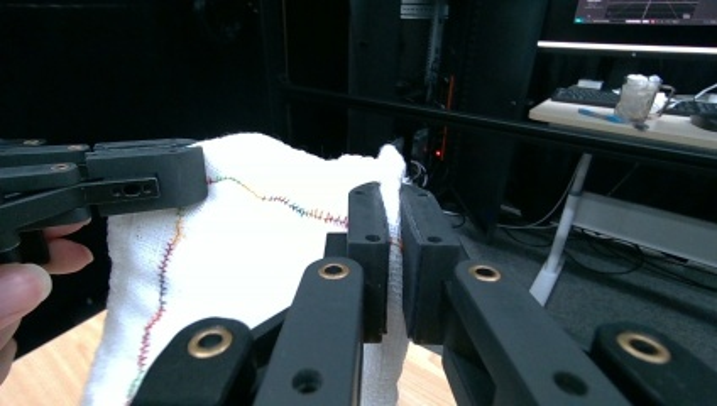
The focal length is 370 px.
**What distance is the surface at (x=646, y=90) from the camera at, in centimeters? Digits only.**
88.1

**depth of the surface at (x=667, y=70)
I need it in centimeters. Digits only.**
114.2

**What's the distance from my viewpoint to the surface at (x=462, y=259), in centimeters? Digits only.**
8.0

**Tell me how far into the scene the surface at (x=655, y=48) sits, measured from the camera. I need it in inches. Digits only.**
43.5

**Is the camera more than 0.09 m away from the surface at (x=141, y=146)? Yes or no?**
yes

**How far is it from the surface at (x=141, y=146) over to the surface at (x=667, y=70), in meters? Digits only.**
1.501

